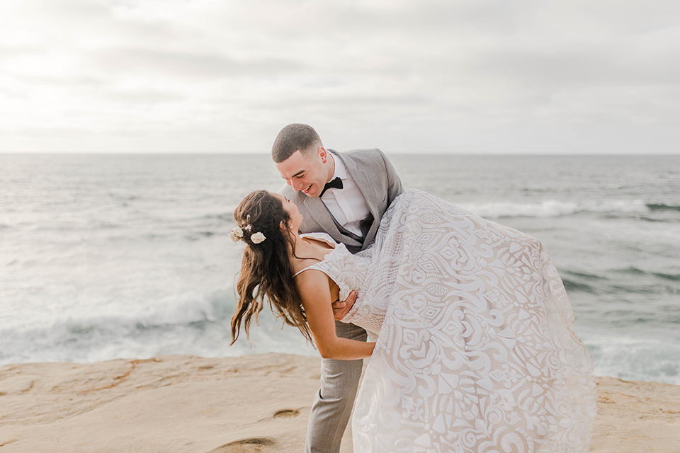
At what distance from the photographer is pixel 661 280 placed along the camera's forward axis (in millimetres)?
10164

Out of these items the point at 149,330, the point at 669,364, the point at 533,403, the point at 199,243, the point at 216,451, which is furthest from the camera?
the point at 199,243

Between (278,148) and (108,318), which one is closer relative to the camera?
(278,148)

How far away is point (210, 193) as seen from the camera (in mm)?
28109

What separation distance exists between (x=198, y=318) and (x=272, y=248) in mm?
6156

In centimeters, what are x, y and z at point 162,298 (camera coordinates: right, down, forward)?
(-345, 140, 880)

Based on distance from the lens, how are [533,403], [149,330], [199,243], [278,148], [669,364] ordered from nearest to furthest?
[533,403], [278,148], [669,364], [149,330], [199,243]

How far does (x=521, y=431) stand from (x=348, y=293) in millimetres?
1073

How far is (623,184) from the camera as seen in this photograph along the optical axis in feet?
115

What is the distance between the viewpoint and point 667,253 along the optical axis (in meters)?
12.6

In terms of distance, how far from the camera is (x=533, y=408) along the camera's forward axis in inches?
85.3

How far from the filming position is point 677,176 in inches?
1626

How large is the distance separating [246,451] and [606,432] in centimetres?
276

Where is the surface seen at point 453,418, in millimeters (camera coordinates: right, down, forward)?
(523, 884, 2082)

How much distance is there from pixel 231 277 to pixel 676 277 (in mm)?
10127

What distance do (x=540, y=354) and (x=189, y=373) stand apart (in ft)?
13.6

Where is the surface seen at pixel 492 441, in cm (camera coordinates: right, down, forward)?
(69, 98, 206)

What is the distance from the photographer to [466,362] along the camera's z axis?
220 cm

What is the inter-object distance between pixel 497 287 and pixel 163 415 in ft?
10.5

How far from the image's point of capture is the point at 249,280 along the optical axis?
2.51 m

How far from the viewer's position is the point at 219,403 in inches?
169

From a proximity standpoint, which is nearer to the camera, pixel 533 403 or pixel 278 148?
pixel 533 403

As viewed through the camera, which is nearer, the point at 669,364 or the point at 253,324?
the point at 669,364
